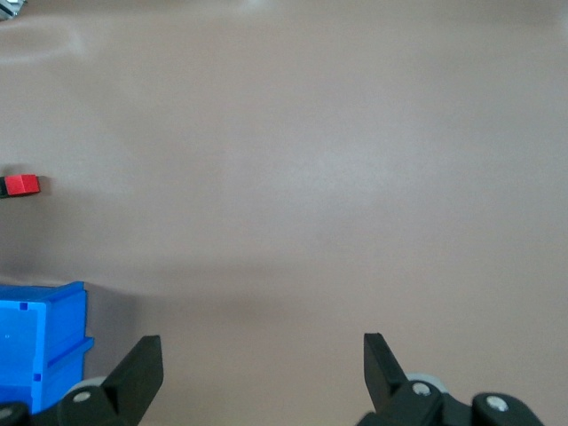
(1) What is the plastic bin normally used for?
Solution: Storing or sorting small items
(2) Please report the distance between the lens and the red cube at column 20, row 185. Use meters.
Solution: 0.670 m
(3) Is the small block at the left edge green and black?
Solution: No, the small block at the left edge is red and black.
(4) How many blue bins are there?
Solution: One
